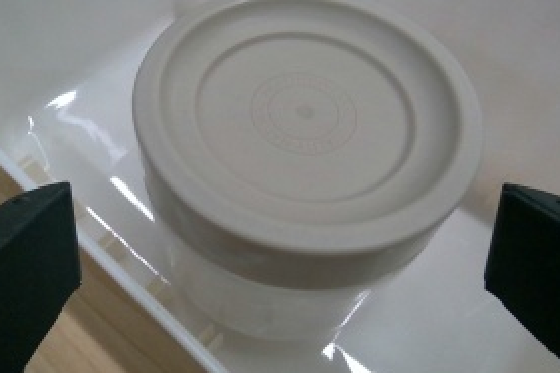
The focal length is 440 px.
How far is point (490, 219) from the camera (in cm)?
18.3
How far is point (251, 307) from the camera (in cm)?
13.2
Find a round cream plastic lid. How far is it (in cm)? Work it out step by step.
Position in the image: (306, 109)
Endpoints: (140, 77), (474, 170)
Size in the image = sqrt((474 - 140)**2 + (170 - 77)**2) = 347 px
True size ~ 7.5 cm
Depth = focal length * true size / size in the image = 440 * 7.5 / 347 = 9.5 cm
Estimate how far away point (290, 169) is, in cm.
9.2
